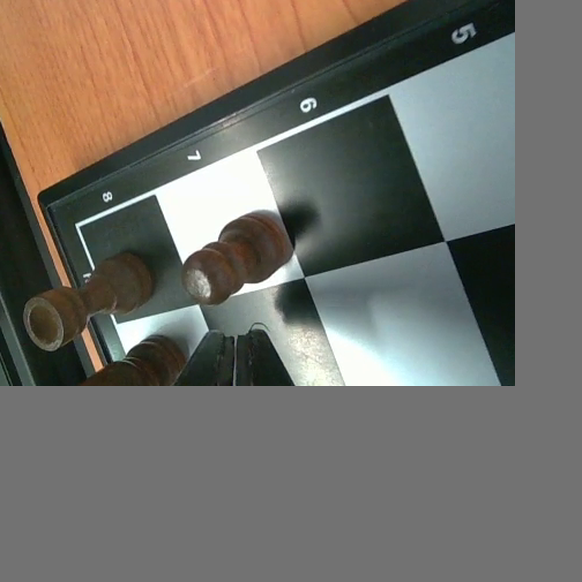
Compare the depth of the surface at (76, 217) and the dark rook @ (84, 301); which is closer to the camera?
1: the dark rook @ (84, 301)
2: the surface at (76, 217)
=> 1: the dark rook @ (84, 301)
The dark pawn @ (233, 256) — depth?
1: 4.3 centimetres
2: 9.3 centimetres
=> 2: 9.3 centimetres
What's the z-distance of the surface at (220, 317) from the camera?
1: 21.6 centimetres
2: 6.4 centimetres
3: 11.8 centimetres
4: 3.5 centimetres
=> 3: 11.8 centimetres
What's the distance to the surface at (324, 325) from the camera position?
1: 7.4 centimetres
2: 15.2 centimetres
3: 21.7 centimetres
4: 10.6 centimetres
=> 4: 10.6 centimetres
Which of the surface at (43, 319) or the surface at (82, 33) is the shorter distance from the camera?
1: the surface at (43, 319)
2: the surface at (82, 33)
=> 1: the surface at (43, 319)
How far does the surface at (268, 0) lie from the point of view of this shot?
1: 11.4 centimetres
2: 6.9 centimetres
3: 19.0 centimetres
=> 1: 11.4 centimetres
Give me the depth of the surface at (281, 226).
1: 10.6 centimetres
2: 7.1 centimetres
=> 1: 10.6 centimetres
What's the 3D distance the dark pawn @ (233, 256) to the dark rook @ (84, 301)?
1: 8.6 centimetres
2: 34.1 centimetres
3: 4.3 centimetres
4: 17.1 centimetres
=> 3: 4.3 centimetres
